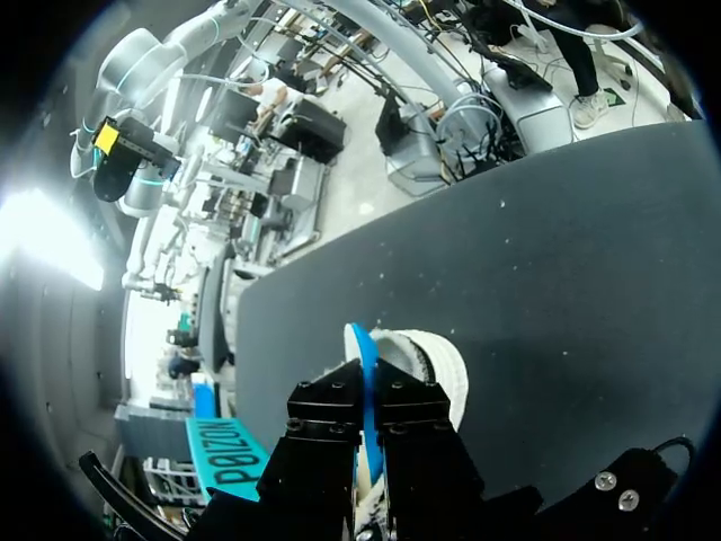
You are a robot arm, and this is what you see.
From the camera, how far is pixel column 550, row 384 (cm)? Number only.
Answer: 10.1
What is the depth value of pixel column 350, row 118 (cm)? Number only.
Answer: 196.7
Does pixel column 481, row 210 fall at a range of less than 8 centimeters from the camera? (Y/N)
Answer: N
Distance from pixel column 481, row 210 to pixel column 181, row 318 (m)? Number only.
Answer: 5.005
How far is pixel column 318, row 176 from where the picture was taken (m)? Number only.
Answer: 1.896
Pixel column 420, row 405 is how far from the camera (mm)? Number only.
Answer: 74
